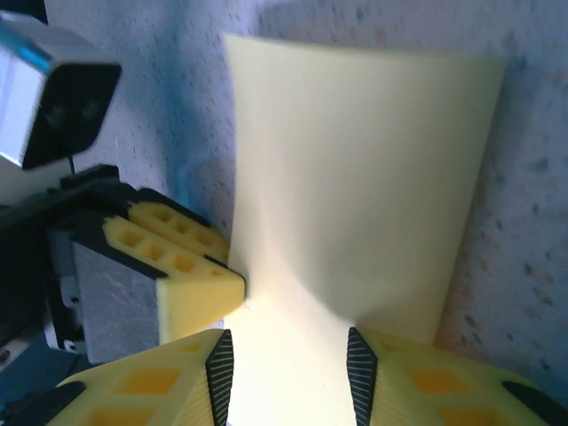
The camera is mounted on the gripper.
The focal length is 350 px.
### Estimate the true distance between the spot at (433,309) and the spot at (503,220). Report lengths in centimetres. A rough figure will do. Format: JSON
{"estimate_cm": 3}

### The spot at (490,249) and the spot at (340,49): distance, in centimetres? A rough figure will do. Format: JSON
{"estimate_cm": 6}

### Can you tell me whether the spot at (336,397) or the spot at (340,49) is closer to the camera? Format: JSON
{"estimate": "spot at (340,49)"}

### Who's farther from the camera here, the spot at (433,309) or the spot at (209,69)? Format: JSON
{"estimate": "spot at (209,69)"}

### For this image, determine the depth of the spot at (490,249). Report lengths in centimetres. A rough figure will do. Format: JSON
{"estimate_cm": 7}

